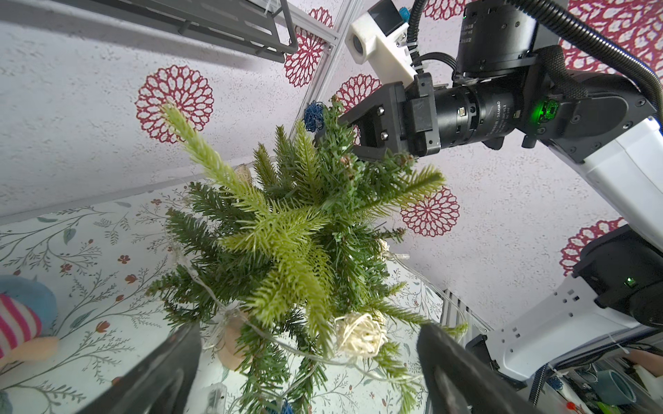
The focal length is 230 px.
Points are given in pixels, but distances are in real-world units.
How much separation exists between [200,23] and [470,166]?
2.277ft

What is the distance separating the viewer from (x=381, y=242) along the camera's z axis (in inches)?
8.45

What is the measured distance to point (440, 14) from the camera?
0.59 m

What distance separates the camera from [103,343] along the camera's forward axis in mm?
320

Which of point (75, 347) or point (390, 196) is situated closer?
point (390, 196)

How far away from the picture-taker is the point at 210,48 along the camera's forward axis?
475 millimetres

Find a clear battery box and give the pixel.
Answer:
(215, 396)

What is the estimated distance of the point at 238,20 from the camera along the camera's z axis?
388 mm

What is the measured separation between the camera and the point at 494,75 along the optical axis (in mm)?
207

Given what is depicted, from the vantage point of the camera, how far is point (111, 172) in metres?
0.48

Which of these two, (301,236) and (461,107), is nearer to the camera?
(301,236)

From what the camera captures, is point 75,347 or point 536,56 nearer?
point 536,56

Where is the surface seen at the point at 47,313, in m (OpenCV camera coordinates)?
(-0.337, 0.129, 0.291)

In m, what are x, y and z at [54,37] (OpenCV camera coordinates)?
(-0.358, -0.217, 0.317)

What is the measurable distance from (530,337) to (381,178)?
44.4 centimetres

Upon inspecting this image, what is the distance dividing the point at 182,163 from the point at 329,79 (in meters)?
0.54

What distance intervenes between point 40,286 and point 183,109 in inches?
14.69

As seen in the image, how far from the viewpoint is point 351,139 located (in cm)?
18.1
